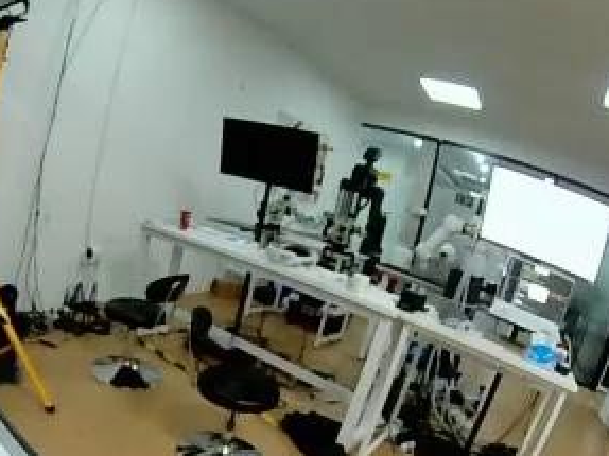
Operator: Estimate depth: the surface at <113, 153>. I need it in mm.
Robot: roughly 2857 millimetres
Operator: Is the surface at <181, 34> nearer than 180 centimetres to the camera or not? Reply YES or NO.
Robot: NO
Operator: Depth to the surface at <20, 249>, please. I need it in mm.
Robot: roughly 2315 millimetres
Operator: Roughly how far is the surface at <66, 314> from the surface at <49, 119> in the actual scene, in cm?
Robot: roughly 125.3 centimetres
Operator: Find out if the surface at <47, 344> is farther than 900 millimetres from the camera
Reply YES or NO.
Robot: YES
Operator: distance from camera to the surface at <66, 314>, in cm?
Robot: roughly 247.3 centimetres
